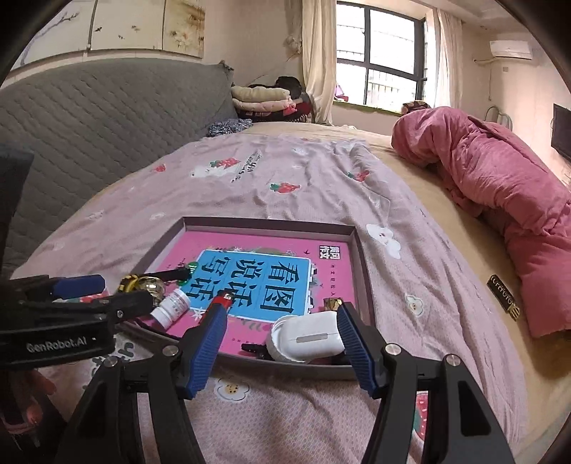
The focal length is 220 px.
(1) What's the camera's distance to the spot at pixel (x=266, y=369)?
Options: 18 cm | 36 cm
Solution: 18 cm
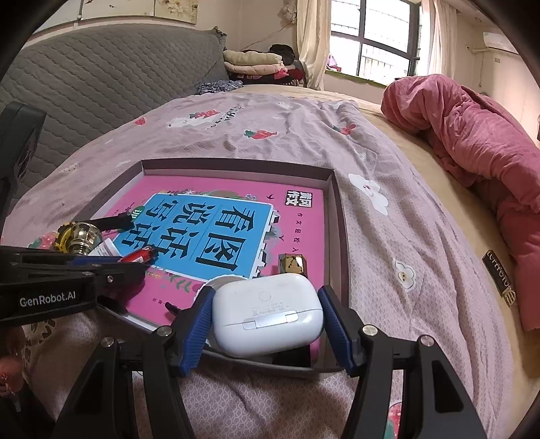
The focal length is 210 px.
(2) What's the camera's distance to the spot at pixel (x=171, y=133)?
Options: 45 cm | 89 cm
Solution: 45 cm
